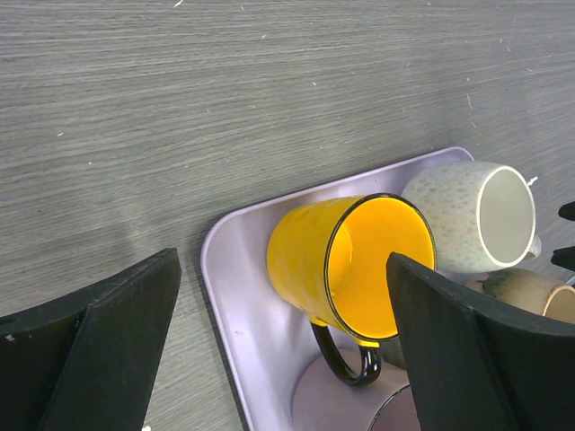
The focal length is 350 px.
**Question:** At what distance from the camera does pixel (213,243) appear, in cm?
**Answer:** 24.3 cm.

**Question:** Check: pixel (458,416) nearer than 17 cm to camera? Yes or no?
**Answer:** Yes.

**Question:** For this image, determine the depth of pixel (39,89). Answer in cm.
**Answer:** 19.9 cm.

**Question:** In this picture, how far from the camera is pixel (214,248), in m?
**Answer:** 0.244 m.

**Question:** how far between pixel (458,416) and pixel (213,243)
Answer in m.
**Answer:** 0.185 m.

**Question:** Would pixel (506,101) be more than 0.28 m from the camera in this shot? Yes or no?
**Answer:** Yes.

